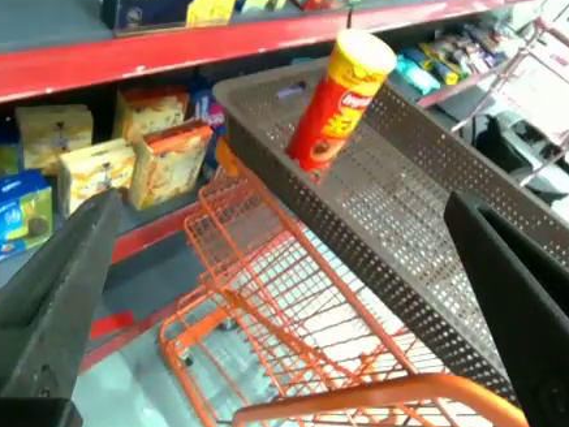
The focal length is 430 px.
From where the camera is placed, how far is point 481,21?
184.7 centimetres

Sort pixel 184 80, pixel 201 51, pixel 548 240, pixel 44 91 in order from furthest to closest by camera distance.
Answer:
pixel 184 80
pixel 548 240
pixel 201 51
pixel 44 91

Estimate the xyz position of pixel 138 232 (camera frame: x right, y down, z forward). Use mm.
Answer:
(-259, 33, 744)

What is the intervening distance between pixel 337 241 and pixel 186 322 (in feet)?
2.27

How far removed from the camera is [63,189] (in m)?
0.65

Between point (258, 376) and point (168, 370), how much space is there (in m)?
0.23

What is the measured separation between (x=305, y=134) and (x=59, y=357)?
473mm

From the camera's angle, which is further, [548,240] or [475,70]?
[475,70]

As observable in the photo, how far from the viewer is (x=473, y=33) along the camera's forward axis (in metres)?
1.77

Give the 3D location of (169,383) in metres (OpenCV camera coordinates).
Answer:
(-0.286, 0.423, 1.047)

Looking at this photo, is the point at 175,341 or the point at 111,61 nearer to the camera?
the point at 111,61

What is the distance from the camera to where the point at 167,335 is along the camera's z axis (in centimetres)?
102.2

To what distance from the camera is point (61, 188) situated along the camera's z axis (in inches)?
25.71

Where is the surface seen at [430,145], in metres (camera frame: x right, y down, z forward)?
(0.235, -0.111, 0.714)

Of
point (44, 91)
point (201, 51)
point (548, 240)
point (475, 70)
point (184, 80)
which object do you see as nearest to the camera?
point (44, 91)

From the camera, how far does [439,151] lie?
70.9 cm

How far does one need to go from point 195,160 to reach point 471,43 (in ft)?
4.70

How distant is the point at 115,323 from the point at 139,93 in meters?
0.53

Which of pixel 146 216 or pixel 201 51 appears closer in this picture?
pixel 201 51

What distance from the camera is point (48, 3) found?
0.41 meters

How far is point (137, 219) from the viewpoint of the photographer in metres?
0.75

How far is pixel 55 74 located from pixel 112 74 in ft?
0.20

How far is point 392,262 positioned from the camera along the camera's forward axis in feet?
1.52
